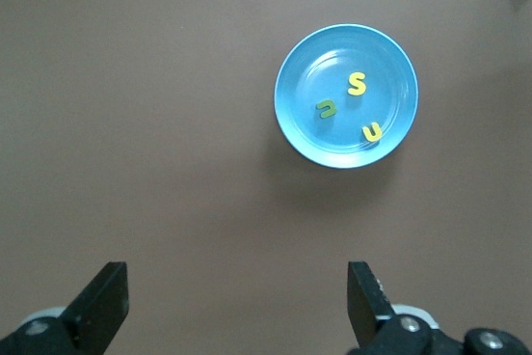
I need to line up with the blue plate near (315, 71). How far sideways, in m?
0.084 metres to the right or so.

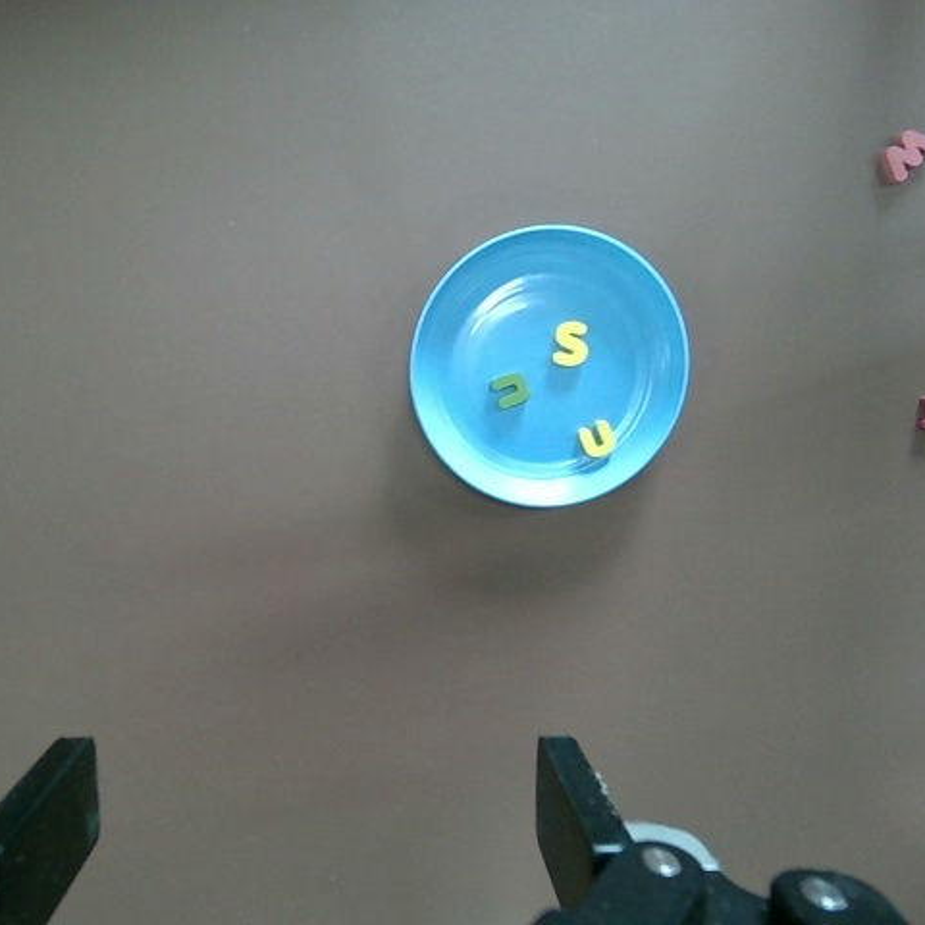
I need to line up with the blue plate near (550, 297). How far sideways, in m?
0.141 metres to the right or so.

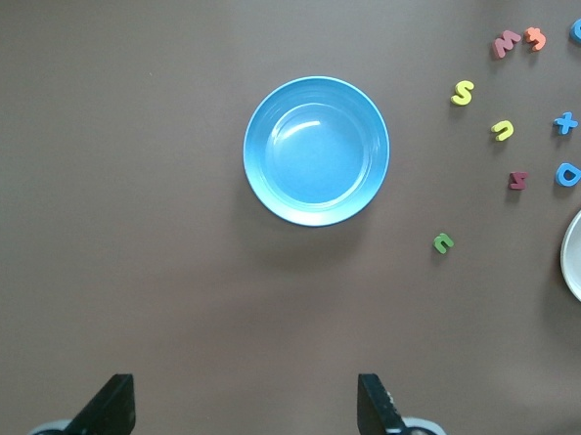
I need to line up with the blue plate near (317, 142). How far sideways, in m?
0.074 metres to the right or so.

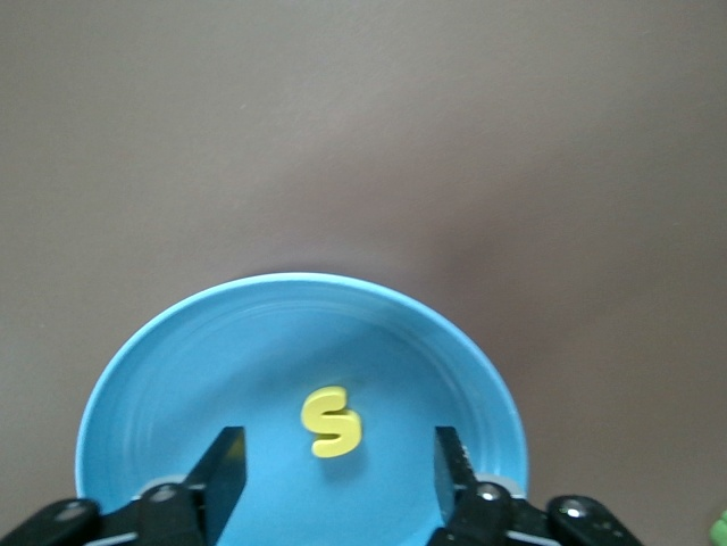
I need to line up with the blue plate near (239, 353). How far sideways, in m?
0.046 metres to the left or so.

